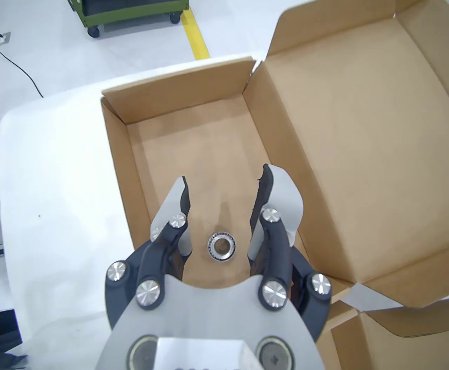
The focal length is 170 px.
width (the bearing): 4 cm
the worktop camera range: 24 cm
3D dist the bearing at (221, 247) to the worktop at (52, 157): 29 cm
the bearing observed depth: 22 cm
